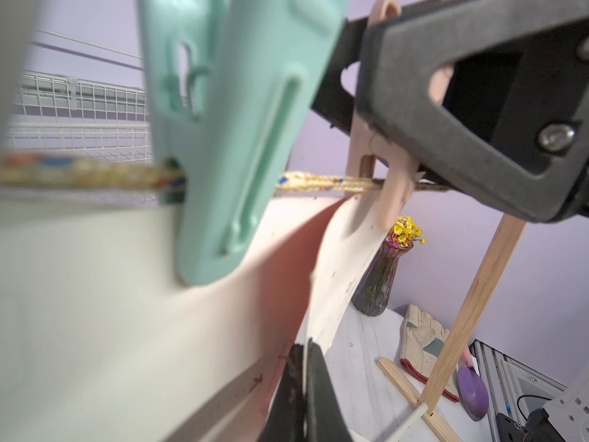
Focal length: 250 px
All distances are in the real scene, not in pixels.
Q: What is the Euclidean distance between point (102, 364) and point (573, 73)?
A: 12.6 cm.
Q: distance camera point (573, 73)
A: 6.1 cm.
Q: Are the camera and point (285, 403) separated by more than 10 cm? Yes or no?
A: No.
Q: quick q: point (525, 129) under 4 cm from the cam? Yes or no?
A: No.
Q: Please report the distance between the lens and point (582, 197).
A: 7.6 cm.
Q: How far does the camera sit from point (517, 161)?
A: 7.3 cm.
